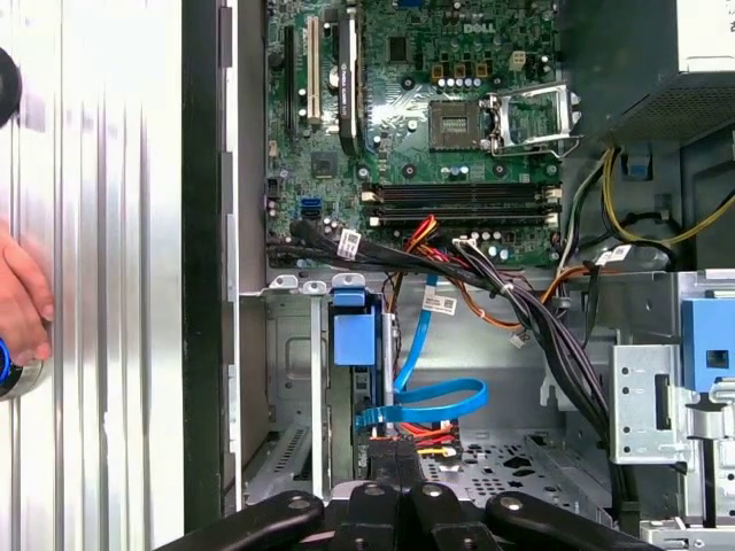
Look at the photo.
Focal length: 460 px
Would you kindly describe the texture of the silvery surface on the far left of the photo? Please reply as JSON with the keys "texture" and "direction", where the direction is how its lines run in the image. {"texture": "ridged", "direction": "vertical"}
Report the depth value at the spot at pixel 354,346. It's 23.8 cm away.
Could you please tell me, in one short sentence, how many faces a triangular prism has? A triangular prism has five faces.
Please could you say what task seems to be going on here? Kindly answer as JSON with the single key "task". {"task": "working on the inside of an open desktop computer, such as assembling or disassembling it"}
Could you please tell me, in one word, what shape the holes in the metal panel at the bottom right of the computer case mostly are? Round
